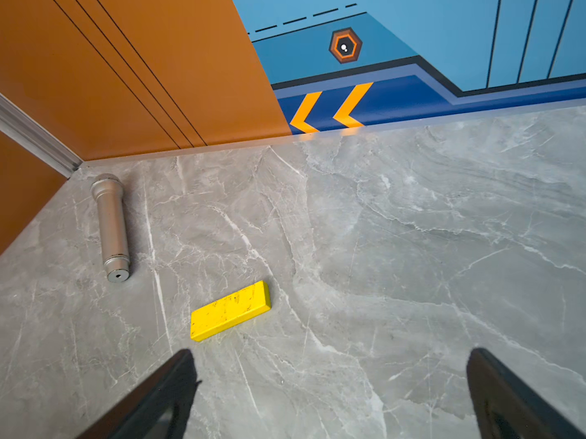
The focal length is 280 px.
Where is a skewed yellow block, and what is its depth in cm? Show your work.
Pixel: (236, 308)
Endpoints: (191, 328), (268, 293)
Size in pixels = √((268 − 191)² + (328 − 293)²) = 85 px
Physical size ≈ 9.4 cm
Depth = focal length × physical size ÷ size in pixels = 280 × 9.4 ÷ 85 = 31.0 cm
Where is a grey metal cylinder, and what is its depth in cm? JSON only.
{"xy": [107, 186], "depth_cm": 48.8}
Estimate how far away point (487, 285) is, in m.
0.26
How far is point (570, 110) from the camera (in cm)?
35.2
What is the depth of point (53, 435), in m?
0.30
